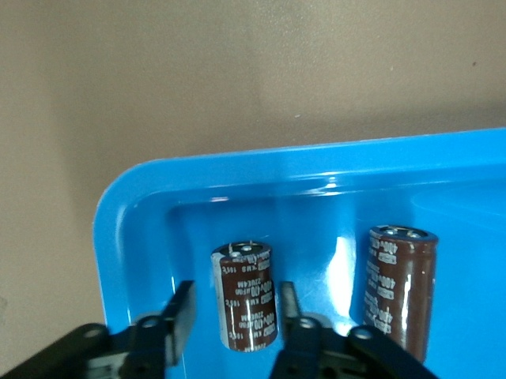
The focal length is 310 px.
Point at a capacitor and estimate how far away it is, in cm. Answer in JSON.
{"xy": [247, 268], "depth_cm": 13.7}
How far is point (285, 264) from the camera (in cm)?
16.5
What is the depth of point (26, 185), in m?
0.172
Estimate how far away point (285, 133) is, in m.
0.159
